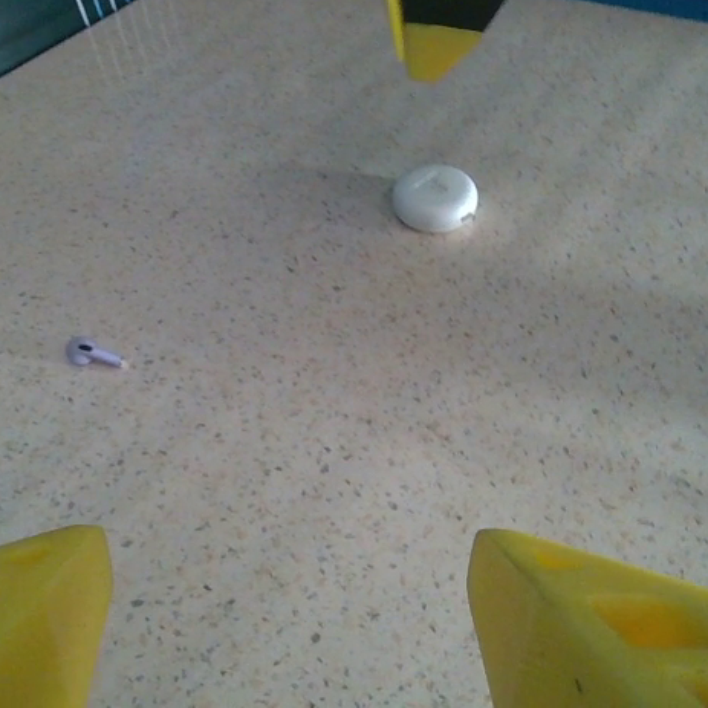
### Please work out how wide the charging case is.
A) 0.10m
B) 0.35m
C) 0.05m
D) 0.18m
C

### Could you estimate how far the charging case is from the camera?
A) 0.35m
B) 0.17m
C) 0.70m
D) 0.08m
A

### Next, the distance between the charging case at (435, 198) and the earbud at (94, 354).
A) 0.21m
B) 0.59m
C) 0.13m
D) 0.35m
A

### i need the depth for the earbud
A) 0.32m
B) 0.17m
A

